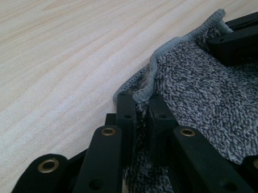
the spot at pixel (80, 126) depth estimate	11 centimeters
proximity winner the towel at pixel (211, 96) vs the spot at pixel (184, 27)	The towel at pixel (211, 96)
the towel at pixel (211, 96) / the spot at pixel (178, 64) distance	3 centimeters
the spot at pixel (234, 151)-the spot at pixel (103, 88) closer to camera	The spot at pixel (234, 151)
